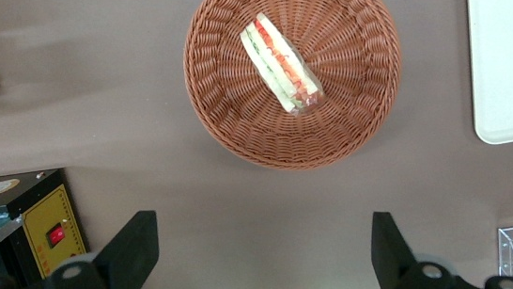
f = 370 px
Question: Looking at this frame, how far are the fingertips from the basket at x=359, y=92? Answer in cm.
Answer: 40.0 cm

Question: wrist camera: gripper needs up or down to point at the sandwich?
Answer: up

Question: The sandwich — depth? Answer in cm.
Answer: 45.2 cm

